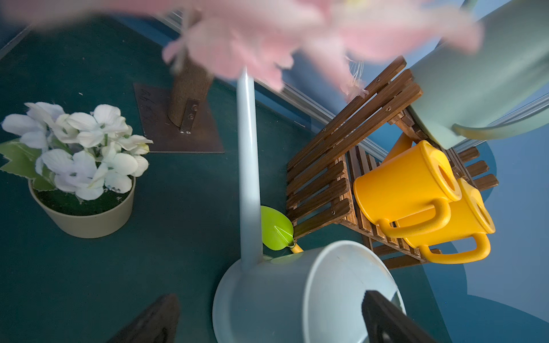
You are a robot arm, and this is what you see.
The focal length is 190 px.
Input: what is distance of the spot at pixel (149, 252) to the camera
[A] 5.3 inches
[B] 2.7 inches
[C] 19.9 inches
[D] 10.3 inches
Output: [D]
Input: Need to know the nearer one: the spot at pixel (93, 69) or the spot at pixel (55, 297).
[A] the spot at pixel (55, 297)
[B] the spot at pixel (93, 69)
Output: [A]
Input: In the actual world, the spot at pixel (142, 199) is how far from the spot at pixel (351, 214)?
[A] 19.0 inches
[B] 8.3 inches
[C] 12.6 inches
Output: [C]
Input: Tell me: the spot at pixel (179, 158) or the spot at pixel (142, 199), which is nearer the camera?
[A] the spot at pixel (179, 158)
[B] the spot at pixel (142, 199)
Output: [B]
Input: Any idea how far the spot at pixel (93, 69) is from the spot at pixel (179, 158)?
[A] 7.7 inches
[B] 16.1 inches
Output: [A]
